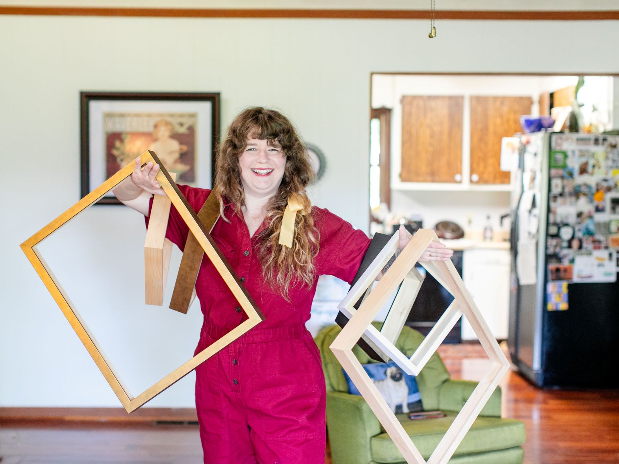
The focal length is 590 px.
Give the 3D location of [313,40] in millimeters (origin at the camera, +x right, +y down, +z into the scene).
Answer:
(21, -1002, 3091)

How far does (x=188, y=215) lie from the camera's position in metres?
1.40

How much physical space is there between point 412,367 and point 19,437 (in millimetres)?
2377

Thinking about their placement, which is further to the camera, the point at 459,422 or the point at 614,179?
the point at 614,179

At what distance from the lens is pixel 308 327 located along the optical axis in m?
3.09

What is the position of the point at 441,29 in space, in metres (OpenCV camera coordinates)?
(0.69, -1.06, 3.09)

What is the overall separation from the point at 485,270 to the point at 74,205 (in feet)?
13.4

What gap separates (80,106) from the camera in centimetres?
309

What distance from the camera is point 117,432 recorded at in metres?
3.05

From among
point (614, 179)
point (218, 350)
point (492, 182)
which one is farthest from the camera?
point (492, 182)

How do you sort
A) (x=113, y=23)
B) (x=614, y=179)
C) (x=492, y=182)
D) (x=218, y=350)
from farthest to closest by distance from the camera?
1. (x=492, y=182)
2. (x=614, y=179)
3. (x=113, y=23)
4. (x=218, y=350)

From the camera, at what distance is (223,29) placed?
10.1ft

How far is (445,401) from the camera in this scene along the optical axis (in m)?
2.67

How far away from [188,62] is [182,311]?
1890 mm

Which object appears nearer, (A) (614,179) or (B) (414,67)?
(B) (414,67)

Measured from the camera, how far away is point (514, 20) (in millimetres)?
3087

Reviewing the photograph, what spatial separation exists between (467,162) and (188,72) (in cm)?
300

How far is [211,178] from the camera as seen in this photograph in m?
3.12

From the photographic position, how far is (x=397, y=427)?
142 cm

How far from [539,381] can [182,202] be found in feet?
10.7

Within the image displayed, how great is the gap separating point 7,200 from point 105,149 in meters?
0.61

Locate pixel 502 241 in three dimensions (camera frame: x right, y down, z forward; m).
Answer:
(1.72, 0.08, 5.30)

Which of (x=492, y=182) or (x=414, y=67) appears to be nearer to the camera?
(x=414, y=67)
